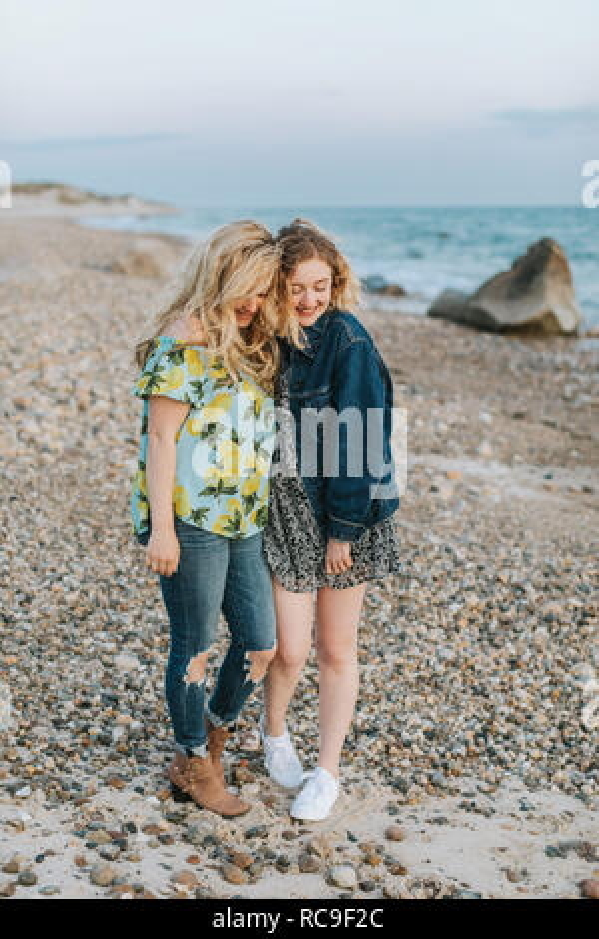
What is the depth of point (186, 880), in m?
3.174
